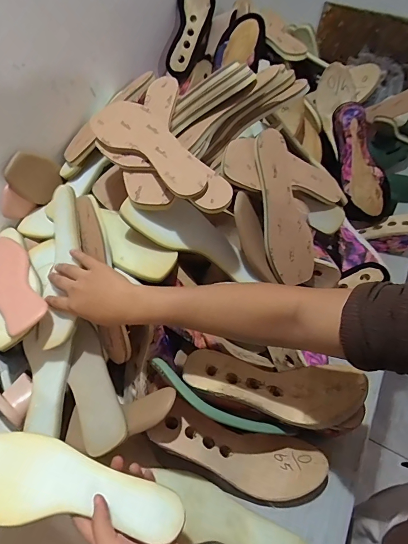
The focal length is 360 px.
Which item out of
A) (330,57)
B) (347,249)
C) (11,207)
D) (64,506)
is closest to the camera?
(64,506)

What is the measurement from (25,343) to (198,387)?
0.27m

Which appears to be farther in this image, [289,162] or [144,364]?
[289,162]

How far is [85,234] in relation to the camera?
0.52 metres

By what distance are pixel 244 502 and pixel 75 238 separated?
43.2 centimetres

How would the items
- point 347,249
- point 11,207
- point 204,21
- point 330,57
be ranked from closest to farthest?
1. point 11,207
2. point 347,249
3. point 204,21
4. point 330,57

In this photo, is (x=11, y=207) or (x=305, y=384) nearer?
(x=305, y=384)

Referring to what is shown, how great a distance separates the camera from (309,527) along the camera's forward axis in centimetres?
45.9

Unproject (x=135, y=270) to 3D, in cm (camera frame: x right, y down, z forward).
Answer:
(-9.5, -0.3, 50.3)

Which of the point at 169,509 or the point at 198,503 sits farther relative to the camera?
the point at 198,503

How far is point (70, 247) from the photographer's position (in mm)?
531

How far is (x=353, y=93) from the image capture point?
0.77 meters

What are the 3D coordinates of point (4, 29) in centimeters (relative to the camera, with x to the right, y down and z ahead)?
(-28.6, -34.8, 51.9)

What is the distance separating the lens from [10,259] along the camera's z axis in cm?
58.3

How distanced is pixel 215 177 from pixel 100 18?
0.46 m

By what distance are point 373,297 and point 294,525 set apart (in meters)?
0.33

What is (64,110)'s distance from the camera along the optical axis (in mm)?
667

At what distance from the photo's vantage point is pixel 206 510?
1.509ft

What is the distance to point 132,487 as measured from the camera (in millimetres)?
379

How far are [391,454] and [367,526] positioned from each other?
2.704ft

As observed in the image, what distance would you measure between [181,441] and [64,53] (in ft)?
2.14

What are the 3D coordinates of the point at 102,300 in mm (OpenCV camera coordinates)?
(-125, 35, 447)

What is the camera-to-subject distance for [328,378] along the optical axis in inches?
19.35
